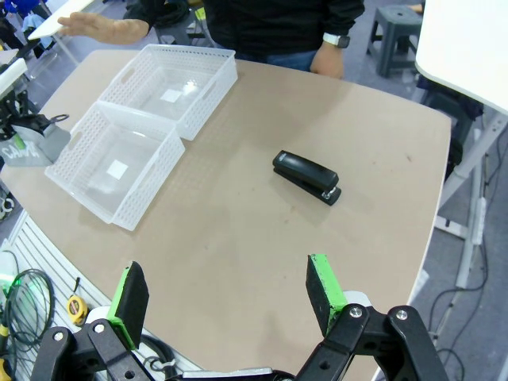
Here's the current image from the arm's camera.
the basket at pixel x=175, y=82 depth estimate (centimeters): 65.6
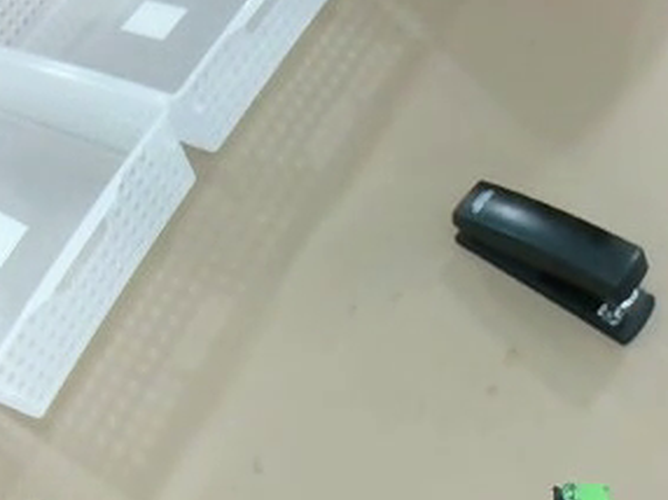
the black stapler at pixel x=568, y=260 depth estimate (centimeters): 42.1
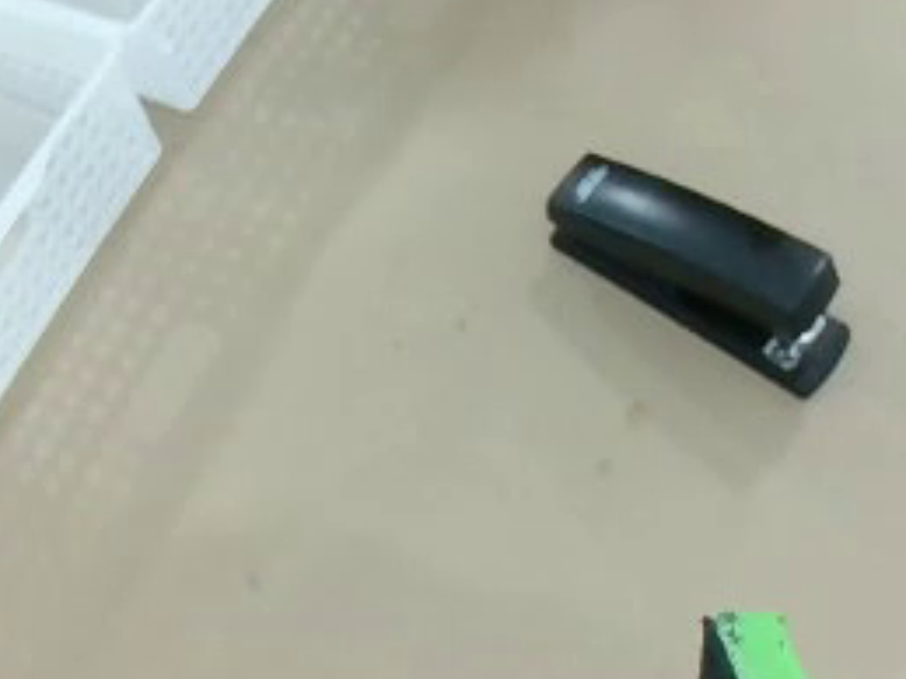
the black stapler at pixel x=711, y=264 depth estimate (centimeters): 42.4
